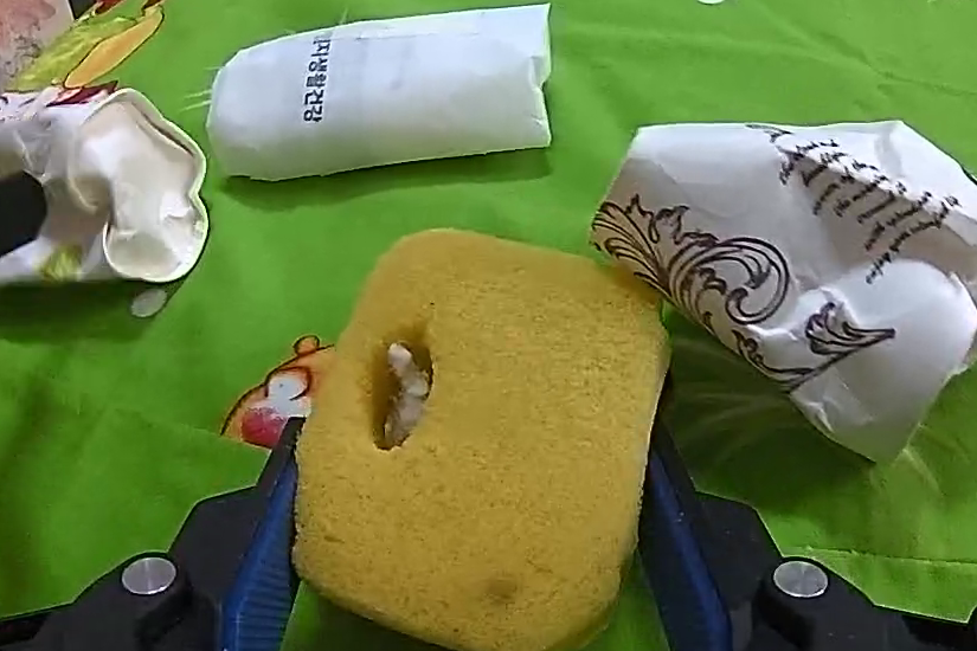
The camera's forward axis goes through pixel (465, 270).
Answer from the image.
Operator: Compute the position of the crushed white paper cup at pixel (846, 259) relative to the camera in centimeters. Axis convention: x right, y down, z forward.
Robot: (5.6, 0.0, 9.9)
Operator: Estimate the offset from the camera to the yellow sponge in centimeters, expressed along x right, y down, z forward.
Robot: (0.2, 3.8, 9.5)
